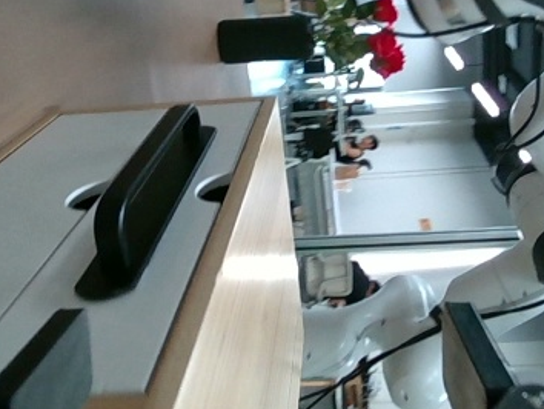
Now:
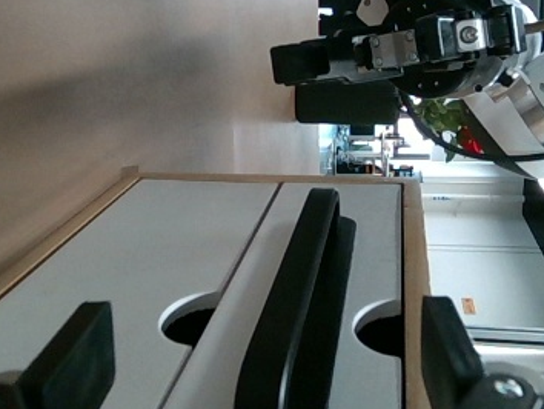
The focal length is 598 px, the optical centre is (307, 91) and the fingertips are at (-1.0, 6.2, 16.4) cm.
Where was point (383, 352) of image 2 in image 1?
[211, 201]
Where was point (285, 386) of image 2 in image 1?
[124, 209]
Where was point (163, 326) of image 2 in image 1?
[70, 203]
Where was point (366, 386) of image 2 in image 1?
[194, 220]
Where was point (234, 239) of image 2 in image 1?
[129, 147]
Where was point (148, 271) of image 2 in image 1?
[61, 172]
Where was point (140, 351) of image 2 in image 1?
[50, 215]
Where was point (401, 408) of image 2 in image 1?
[211, 227]
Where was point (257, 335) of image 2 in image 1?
[111, 186]
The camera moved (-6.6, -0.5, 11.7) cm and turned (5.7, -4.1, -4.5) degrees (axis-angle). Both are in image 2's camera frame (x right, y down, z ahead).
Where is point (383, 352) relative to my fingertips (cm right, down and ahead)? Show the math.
Same point in image 1: (211, 201)
Lens distortion: small
Without the rotation = (211, 201) rotated by (-5.7, 4.1, 4.5) degrees = (242, 256)
Parallax in x = 242 - 383 = -141 px
Pixels from centre = 242 - 307 = -65 px
Depth = (focal length * move right - pixels from centre * move ahead) / parallax = (598 * (-6.6) - (-65) * 11.7) / (-141) = (-3946.8 - (-760.5)) / (-141) = -3186.3 / (-141) = 22.6 cm
Right of the camera = (x - centre x) * depth / focal length = (383 - 307) * 22.6 / 598 = 2.9 cm
Down from the camera = (y - centre y) * depth / focal length = (352 - 91) * 22.6 / 598 = 9.9 cm
Offset = (right, down, depth) - fingertips = (2.9, 9.9, 22.6) - (-1.0, 6.2, 16.4) = (3.9, 3.7, 6.2) cm
Would closing now pinch that exact spot? no
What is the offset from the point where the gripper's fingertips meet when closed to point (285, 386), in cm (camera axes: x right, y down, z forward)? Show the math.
Same point in image 1: (124, 209)
Lens distortion: small
Without the rotation = (124, 209) rotated by (-5.7, 4.1, 4.5) degrees = (155, 256)
Parallax in x = 155 - 285 = -130 px
Pixels from centre = 155 - 307 = -152 px
Depth = (focal length * move right - pixels from centre * move ahead) / parallax = (598 * (-6.6) - (-152) * 11.7) / (-130) = (-3946.8 - (-1778.4)) / (-130) = -2168.4 / (-130) = 16.7 cm
Right of the camera = (x - centre x) * depth / focal length = (285 - 307) * 16.7 / 598 = -0.6 cm
Down from the camera = (y - centre y) * depth / focal length = (386 - 91) * 16.7 / 598 = 8.2 cm
Offset = (right, down, depth) - fingertips = (-0.6, 8.2, 16.7) - (-1.0, 6.2, 16.4) = (0.4, 2.0, 0.3) cm
Would closing now pinch that exact spot? no
